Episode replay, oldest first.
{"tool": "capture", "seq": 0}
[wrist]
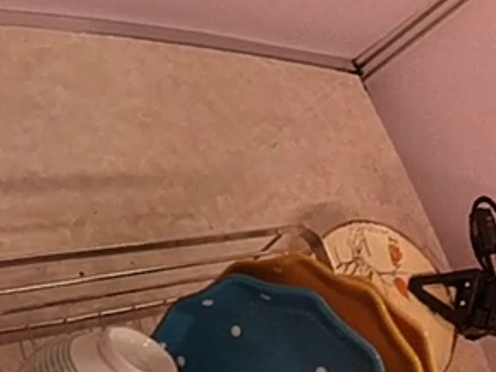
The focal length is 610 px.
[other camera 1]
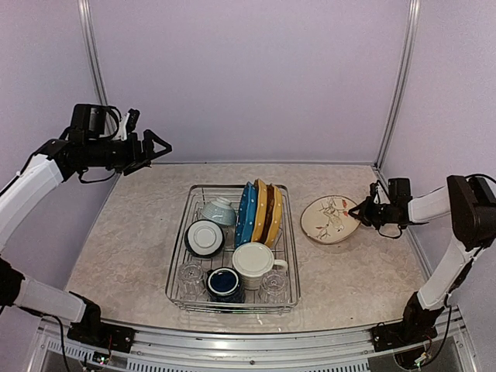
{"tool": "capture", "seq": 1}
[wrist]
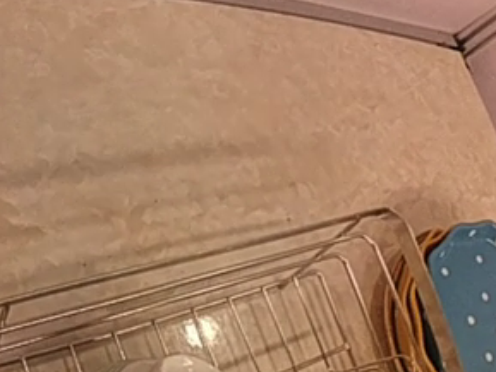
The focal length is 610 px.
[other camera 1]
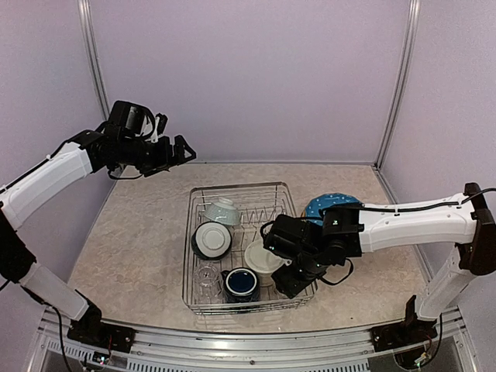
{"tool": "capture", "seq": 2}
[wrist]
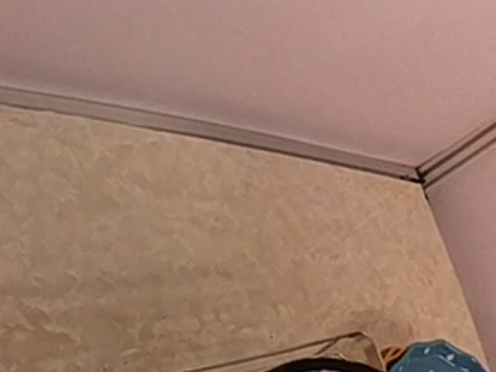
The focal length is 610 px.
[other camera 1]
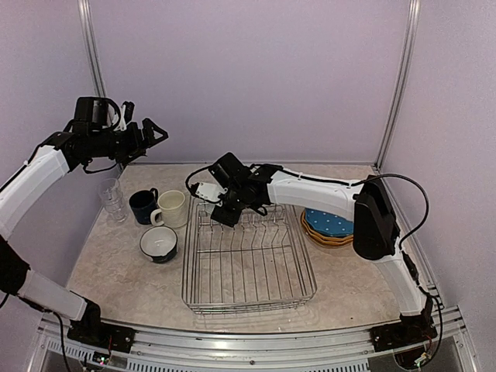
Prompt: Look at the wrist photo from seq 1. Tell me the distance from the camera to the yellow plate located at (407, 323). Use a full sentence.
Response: The yellow plate located at (407, 323) lies at roughly 467mm from the camera.

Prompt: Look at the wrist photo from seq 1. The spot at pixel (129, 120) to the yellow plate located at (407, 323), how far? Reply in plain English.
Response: Straight-line distance, the spot at pixel (129, 120) to the yellow plate located at (407, 323): 270mm.

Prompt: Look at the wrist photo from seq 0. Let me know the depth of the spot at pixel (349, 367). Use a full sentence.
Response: The distance from the camera to the spot at pixel (349, 367) is 327mm.

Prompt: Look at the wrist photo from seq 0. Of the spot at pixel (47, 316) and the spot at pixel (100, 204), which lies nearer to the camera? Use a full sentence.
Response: Between the spot at pixel (47, 316) and the spot at pixel (100, 204), the one that comes first in depth is the spot at pixel (47, 316).

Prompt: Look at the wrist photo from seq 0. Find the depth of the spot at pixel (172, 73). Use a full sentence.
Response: The camera's distance to the spot at pixel (172, 73) comes out to 645mm.

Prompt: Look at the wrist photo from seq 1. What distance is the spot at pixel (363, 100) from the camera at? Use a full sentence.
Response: The distance between the lens and the spot at pixel (363, 100) is 637mm.

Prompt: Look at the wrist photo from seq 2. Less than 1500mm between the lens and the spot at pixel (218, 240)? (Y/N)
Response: Y

